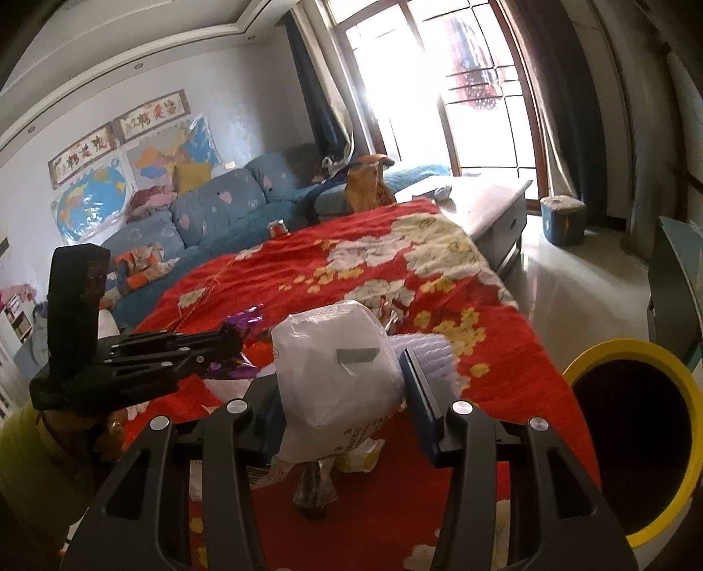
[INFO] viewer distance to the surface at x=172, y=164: 2.167 m
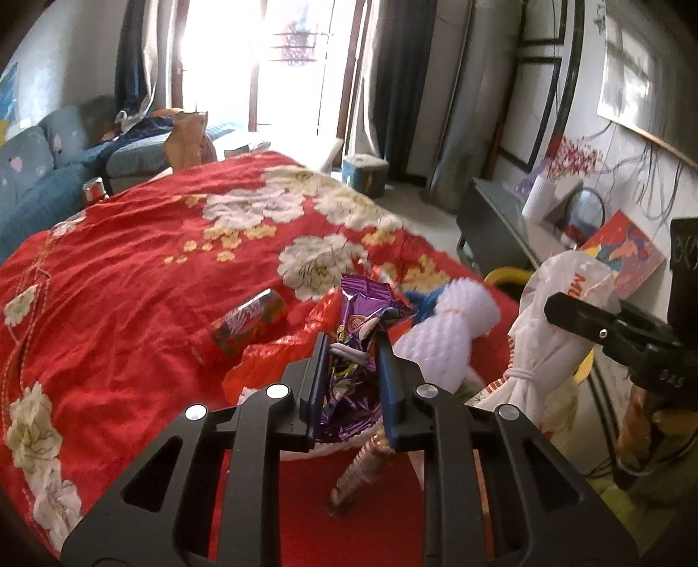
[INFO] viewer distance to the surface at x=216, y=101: 1.823 m
